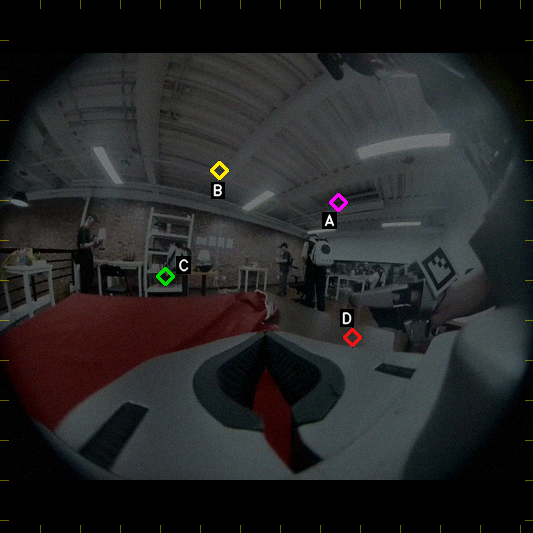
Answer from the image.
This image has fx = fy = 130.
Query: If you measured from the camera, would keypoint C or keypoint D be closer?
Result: keypoint D
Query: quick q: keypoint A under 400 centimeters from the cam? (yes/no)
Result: yes
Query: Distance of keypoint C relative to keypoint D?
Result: 390 centimeters
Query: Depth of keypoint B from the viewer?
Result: 235 centimeters
